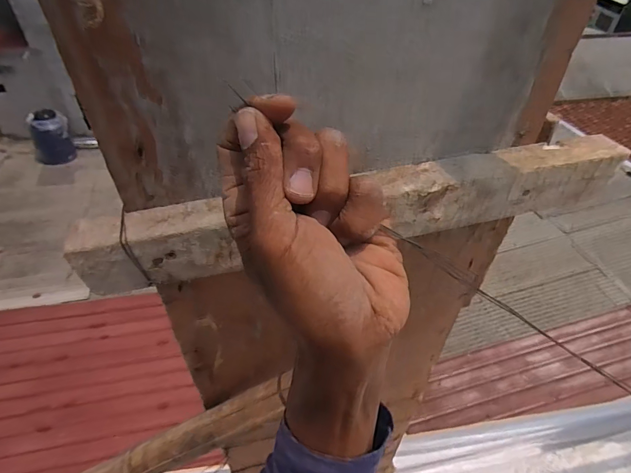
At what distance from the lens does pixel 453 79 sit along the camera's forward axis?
32.6 cm

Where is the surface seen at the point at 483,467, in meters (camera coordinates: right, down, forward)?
(0.946, 1.303, 2.279)

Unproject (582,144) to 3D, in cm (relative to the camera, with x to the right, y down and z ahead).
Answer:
(26.8, -9.3, 39.7)

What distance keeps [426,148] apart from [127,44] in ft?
0.850

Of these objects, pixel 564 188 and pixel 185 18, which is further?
pixel 564 188

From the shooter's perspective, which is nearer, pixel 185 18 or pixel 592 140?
pixel 185 18

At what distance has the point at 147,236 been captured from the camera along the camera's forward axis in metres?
0.299

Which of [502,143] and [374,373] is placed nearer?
[374,373]

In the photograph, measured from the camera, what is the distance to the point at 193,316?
1.422ft

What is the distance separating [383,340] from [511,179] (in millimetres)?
249

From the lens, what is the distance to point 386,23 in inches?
10.98

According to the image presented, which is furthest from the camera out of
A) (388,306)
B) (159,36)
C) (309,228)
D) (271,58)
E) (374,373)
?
(271,58)

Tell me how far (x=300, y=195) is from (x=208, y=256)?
0.169 metres

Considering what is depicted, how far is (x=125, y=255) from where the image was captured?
30.0 centimetres

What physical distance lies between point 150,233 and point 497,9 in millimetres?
316

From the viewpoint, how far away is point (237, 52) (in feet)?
0.870

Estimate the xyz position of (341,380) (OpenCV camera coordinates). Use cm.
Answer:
(1.4, 7.6, 21.0)

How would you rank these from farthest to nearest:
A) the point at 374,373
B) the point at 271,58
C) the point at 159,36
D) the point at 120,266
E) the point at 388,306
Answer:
the point at 120,266 → the point at 271,58 → the point at 159,36 → the point at 374,373 → the point at 388,306

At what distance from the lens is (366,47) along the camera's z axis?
0.286m

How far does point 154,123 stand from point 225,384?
394 mm

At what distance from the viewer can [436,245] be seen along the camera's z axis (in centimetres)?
47.2

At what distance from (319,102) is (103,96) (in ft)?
0.509

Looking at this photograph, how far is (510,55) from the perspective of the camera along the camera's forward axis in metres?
0.324
